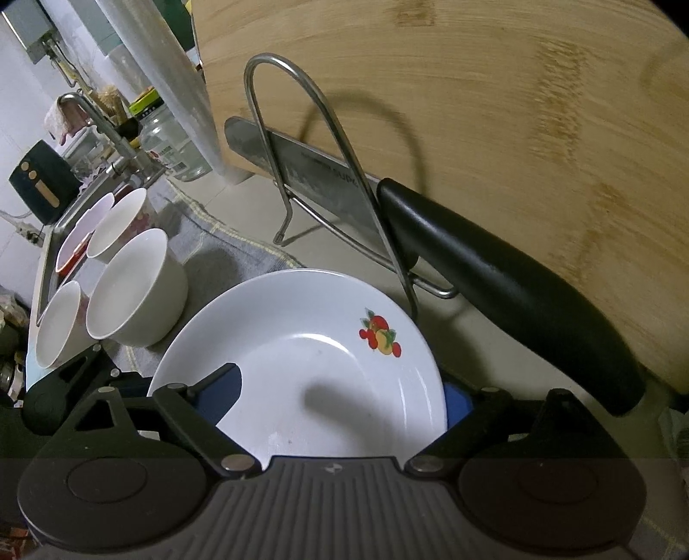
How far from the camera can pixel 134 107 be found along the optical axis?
307 mm

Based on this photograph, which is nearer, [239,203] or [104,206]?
[239,203]

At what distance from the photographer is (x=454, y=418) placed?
100 mm

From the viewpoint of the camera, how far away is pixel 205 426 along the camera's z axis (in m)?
0.07

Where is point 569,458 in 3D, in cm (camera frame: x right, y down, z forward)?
(5.0, 3.5, 4.7)

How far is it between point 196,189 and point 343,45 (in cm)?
34.0

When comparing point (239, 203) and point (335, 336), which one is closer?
point (335, 336)

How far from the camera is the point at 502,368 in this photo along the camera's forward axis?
0.483 feet

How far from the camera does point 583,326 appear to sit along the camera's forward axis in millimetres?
79

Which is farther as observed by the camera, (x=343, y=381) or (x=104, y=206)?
(x=104, y=206)

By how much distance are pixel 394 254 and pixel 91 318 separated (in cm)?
25.8

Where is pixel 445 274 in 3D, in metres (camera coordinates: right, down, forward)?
(0.043, -0.008, 0.118)

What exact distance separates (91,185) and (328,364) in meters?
1.13

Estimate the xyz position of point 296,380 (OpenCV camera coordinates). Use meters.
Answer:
(-0.022, 0.050, 0.181)

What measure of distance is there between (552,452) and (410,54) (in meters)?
0.13

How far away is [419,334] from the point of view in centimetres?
12.5

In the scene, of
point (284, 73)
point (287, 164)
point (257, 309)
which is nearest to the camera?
point (284, 73)

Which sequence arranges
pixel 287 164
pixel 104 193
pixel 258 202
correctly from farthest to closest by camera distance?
pixel 104 193
pixel 258 202
pixel 287 164

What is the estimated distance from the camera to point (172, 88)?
0.24 metres

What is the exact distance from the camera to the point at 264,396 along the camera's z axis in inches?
7.16

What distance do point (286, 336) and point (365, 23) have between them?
175 millimetres

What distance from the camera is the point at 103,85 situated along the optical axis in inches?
26.19

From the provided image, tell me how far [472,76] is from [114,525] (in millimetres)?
145
